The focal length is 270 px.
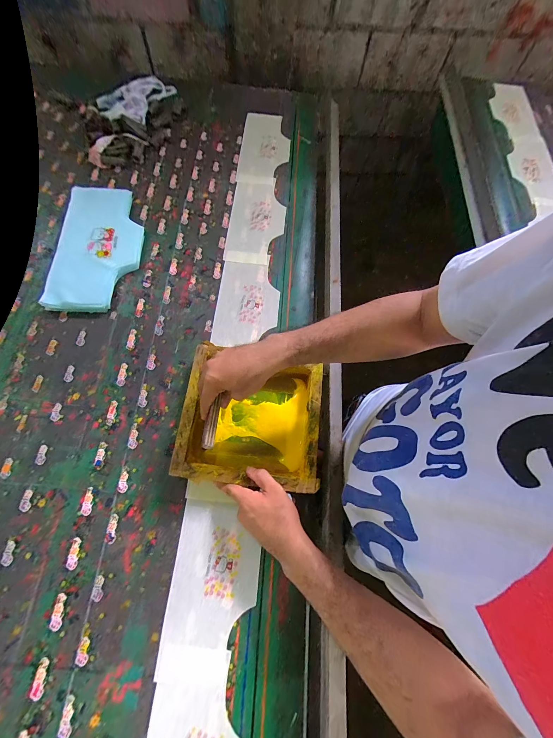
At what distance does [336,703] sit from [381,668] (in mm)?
211

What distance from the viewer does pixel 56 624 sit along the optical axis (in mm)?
421

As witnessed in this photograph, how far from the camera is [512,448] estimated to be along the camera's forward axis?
7.76 inches

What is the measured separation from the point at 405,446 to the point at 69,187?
100.4 cm

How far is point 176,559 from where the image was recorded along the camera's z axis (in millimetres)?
453

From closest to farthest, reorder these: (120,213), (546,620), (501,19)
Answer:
(546,620) < (120,213) < (501,19)

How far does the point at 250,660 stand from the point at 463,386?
0.514 m

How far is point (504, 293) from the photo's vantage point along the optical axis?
25.9 centimetres

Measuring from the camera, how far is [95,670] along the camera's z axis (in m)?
0.407

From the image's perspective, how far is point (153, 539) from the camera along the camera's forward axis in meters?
0.462

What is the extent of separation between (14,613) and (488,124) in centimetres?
170.3

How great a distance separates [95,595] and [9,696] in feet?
0.496

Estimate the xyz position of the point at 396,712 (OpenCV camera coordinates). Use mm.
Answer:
(122, 350, 278)

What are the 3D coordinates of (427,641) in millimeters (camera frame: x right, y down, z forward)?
(165, 297, 298)

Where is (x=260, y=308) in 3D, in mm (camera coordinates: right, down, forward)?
(-36, -140, 626)

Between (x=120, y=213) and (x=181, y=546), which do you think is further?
(x=120, y=213)

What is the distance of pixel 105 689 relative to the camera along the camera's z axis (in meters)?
0.402

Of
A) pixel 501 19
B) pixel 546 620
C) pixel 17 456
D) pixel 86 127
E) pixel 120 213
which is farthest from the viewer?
pixel 501 19

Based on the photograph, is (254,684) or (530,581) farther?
(254,684)

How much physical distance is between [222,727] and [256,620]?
5.07 inches

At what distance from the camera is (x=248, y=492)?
434 mm

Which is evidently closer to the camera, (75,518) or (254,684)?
(254,684)

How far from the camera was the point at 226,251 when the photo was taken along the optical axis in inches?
26.67
